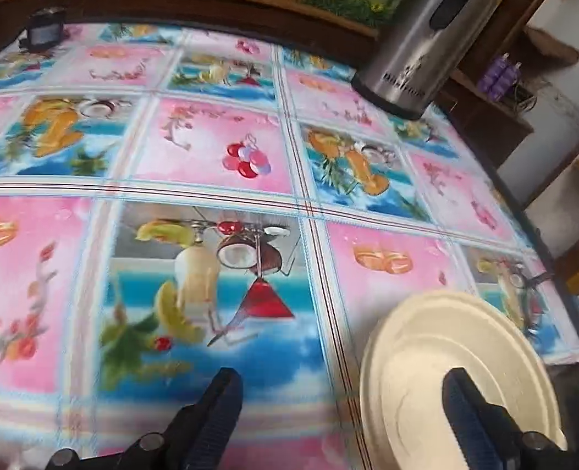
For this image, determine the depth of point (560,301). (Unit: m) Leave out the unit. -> 0.319
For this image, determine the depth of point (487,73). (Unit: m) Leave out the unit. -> 1.174
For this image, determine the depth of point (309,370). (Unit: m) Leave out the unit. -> 0.173
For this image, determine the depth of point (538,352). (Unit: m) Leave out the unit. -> 0.242
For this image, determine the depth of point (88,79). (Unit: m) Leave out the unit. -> 0.296
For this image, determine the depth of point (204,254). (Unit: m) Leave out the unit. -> 0.203
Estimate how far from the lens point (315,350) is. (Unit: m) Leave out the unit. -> 0.183
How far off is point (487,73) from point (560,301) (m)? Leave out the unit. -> 1.276
